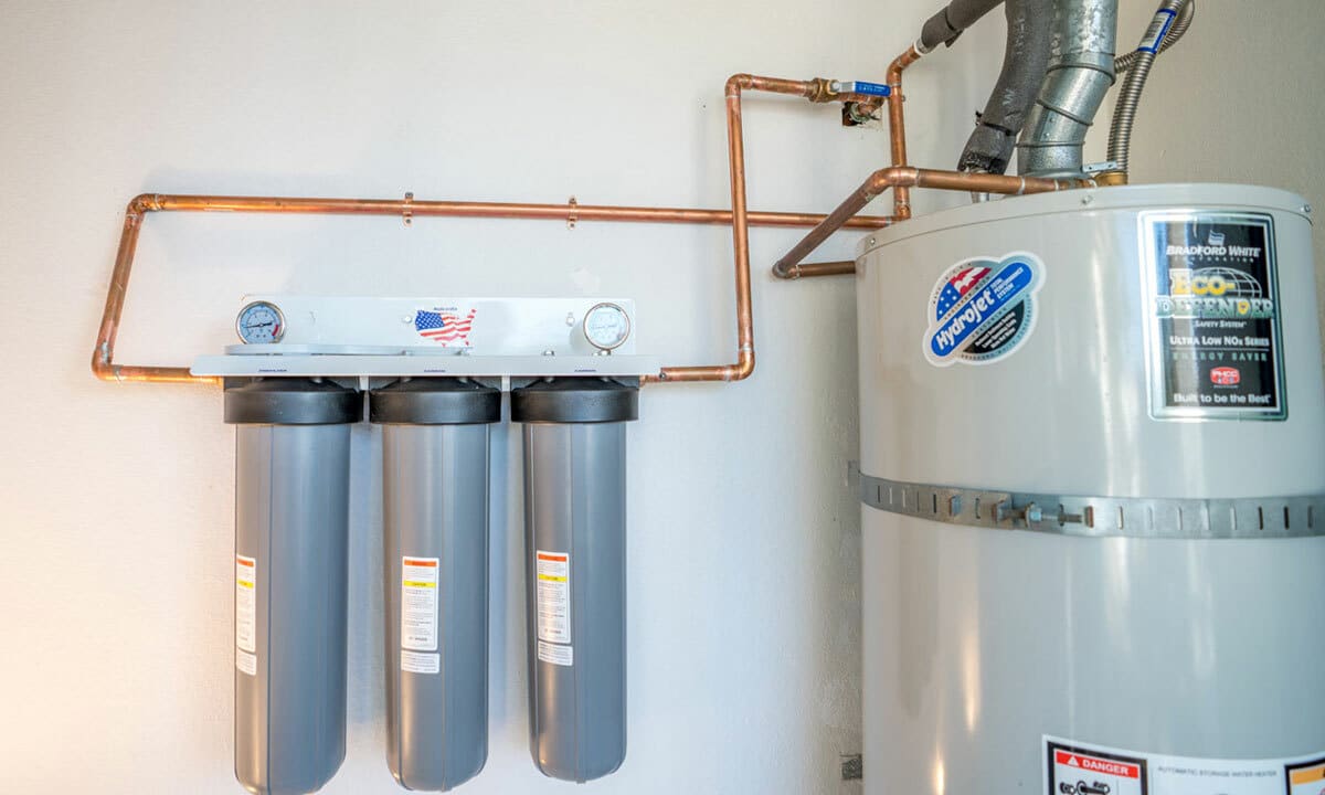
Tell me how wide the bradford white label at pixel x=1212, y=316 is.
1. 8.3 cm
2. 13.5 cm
2

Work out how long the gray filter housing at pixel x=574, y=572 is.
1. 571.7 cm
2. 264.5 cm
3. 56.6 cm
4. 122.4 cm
3

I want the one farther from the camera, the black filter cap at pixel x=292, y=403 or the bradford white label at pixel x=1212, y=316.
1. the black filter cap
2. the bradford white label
1

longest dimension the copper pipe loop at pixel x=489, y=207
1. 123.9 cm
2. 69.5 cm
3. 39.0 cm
1

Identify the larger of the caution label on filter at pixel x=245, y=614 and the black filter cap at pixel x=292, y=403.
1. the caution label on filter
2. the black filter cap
2

